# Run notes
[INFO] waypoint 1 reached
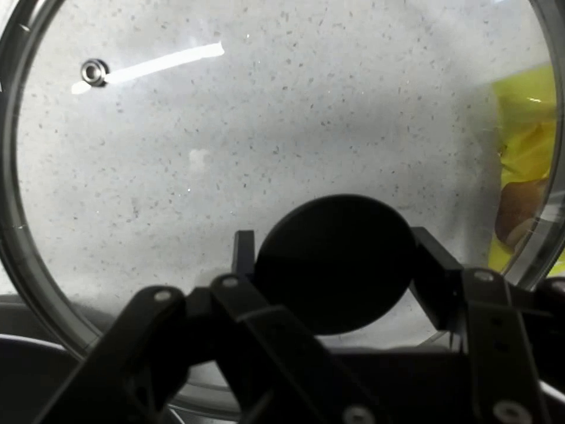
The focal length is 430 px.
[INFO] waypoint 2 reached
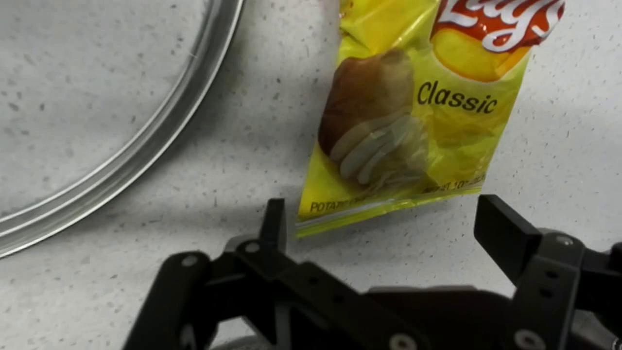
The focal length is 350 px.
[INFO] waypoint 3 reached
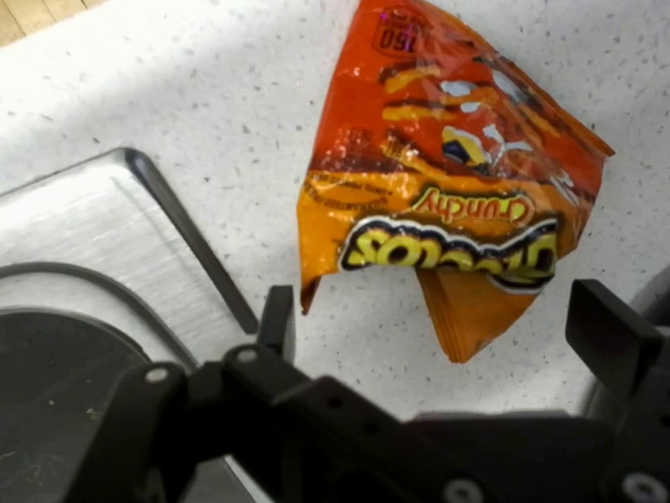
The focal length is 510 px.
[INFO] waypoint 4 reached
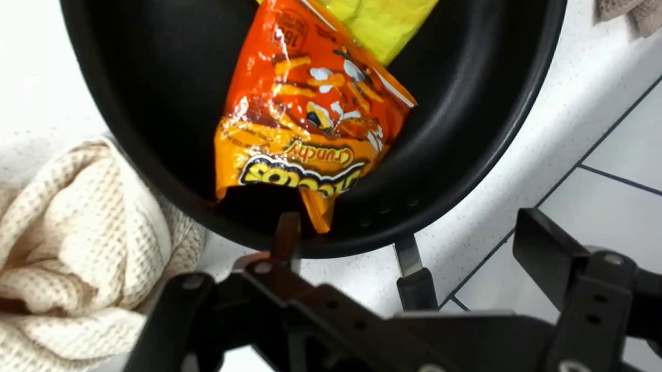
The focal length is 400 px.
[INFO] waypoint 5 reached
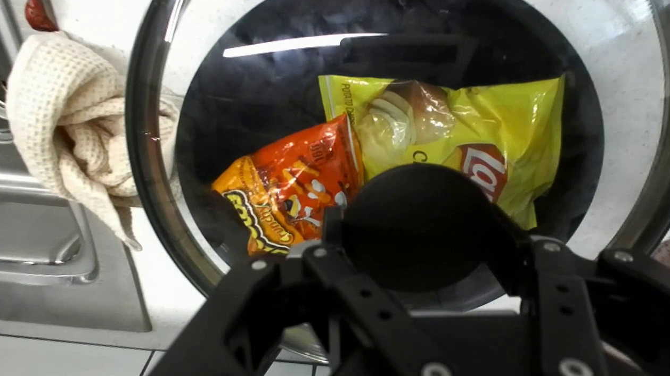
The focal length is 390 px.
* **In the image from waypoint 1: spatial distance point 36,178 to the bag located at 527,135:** 30.2 cm
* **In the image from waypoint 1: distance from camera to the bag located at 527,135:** 26.8 cm
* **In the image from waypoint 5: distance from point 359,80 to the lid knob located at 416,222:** 13.1 cm
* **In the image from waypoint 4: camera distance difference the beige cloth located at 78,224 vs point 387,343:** 10.6 cm
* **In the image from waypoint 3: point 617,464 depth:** 7.3 cm
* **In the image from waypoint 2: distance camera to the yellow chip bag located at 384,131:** 14.4 cm
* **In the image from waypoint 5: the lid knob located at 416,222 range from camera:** 15.0 cm
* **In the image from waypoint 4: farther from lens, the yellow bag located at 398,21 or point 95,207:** the yellow bag located at 398,21
